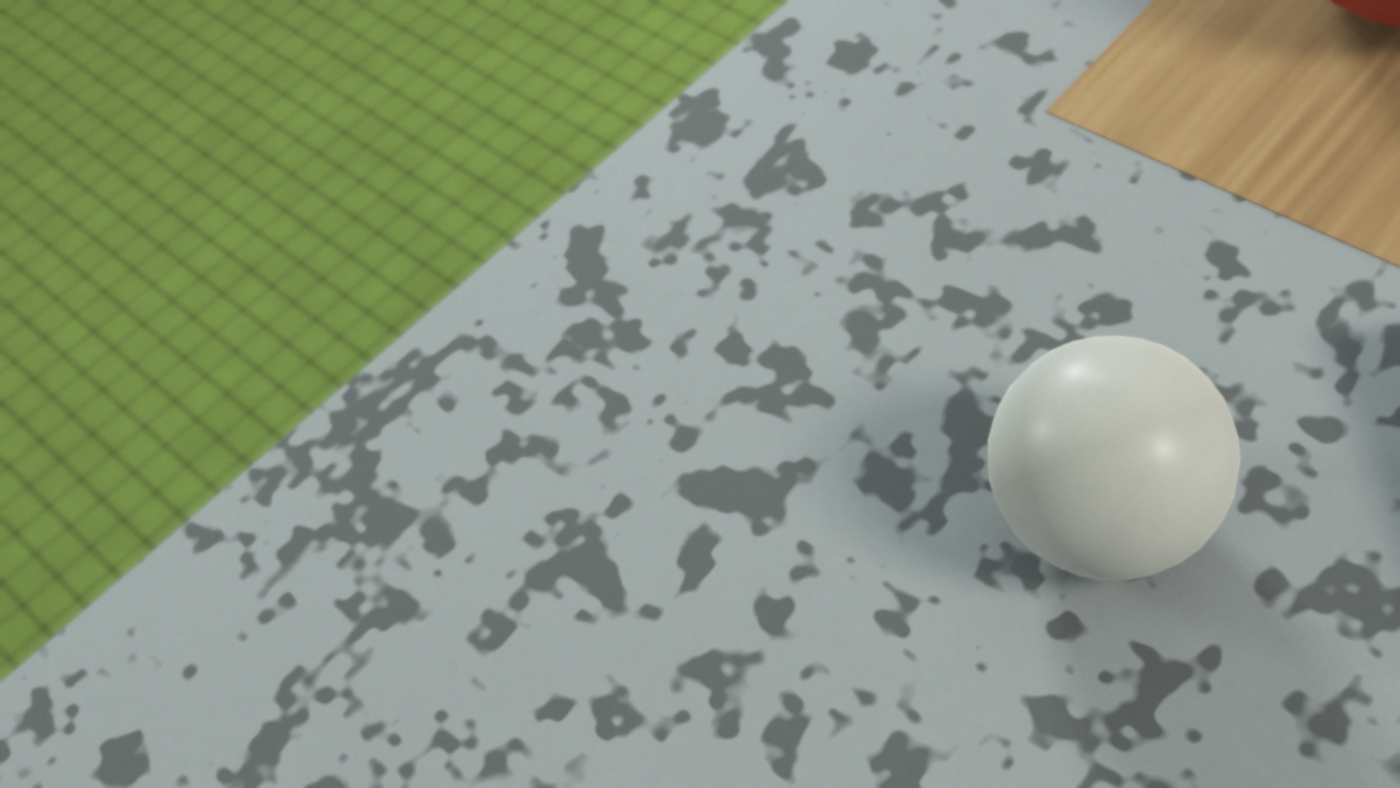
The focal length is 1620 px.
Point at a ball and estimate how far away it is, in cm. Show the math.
Pixel: (1113, 457)
Edges: (988, 458), (1240, 458)
Size in pixels = 1240 - 988 = 252 px
True size ≈ 3.9 cm
Depth = focal length * true size / size in pixels = 1620 * 3.9 / 252 = 25.1 cm
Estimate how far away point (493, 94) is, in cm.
178.6
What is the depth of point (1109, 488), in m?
0.24
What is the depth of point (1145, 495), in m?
0.24
